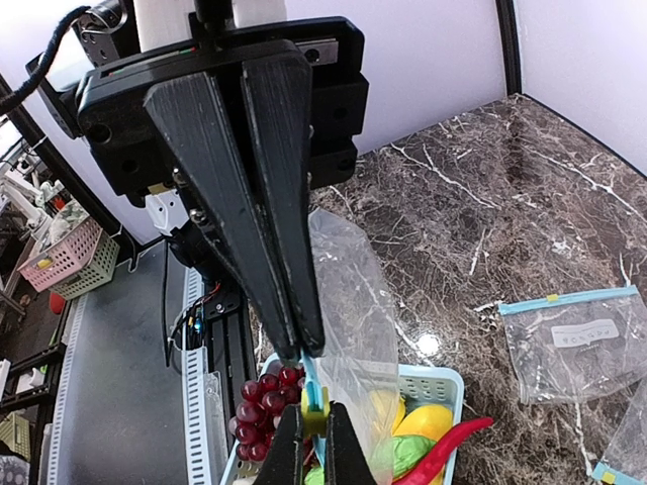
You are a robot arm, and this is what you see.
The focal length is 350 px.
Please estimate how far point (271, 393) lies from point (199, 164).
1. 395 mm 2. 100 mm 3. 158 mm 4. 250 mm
4
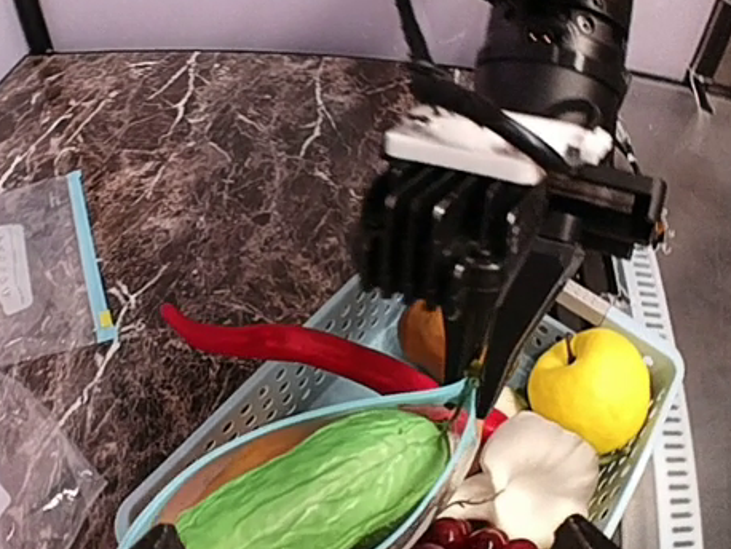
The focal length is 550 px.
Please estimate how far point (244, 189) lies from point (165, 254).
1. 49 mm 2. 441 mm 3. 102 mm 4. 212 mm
3
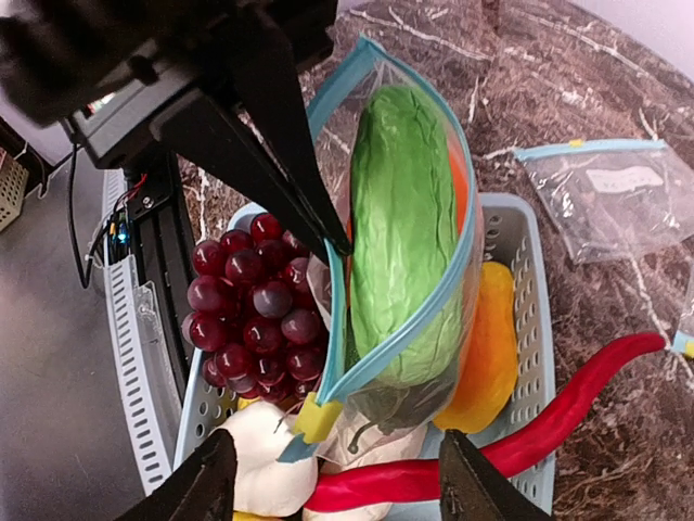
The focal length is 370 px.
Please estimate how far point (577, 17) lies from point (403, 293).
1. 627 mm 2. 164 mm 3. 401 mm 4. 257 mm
1
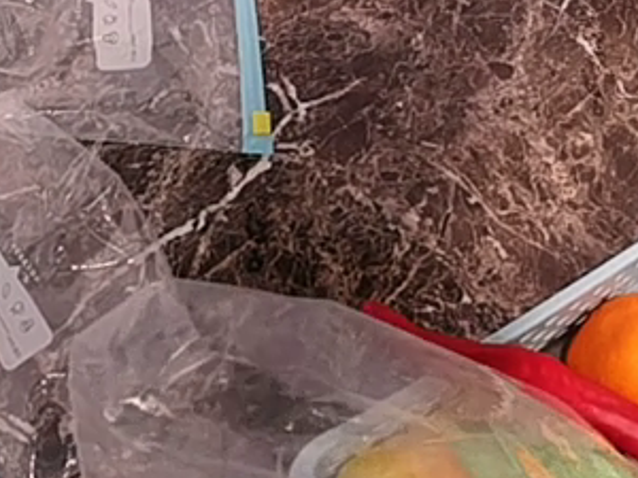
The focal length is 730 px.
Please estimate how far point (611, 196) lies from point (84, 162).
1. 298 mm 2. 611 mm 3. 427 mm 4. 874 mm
1
